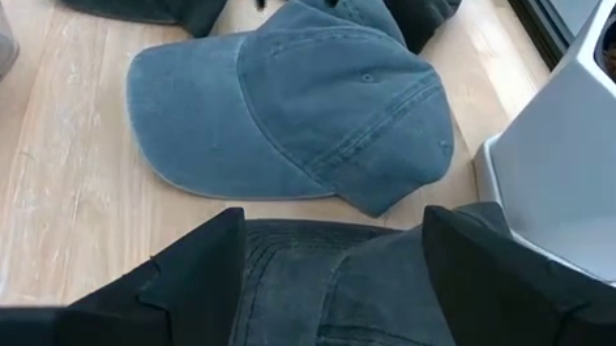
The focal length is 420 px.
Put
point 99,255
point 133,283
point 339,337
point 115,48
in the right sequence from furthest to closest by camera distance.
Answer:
point 115,48 → point 99,255 → point 339,337 → point 133,283

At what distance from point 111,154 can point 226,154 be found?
0.085 meters

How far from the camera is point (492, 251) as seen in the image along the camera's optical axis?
78mm

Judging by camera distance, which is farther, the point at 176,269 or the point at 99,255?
the point at 99,255

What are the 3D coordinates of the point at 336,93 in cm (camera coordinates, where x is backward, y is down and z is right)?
(-25.0, -4.8, 1.7)

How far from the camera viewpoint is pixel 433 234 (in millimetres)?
98

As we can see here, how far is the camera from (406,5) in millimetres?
343

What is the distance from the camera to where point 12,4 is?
1.125ft

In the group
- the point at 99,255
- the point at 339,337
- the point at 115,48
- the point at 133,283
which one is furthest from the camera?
the point at 115,48

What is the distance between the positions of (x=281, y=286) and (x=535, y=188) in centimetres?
15.8

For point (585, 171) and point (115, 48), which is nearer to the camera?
point (585, 171)

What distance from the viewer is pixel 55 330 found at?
0.036m

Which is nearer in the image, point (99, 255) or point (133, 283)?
point (133, 283)

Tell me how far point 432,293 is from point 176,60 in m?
0.219

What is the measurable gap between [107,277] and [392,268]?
0.532 feet

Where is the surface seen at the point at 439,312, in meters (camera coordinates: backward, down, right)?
(-0.196, 0.063, 0.059)

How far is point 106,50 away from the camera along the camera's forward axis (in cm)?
33.1

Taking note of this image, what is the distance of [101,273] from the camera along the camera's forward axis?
24.3 cm

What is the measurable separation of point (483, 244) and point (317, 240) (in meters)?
0.162

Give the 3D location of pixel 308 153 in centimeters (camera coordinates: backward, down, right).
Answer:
(-26.0, -1.2, 0.0)

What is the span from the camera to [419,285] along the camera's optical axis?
205 millimetres

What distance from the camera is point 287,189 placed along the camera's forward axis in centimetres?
27.6

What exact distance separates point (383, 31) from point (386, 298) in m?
0.191
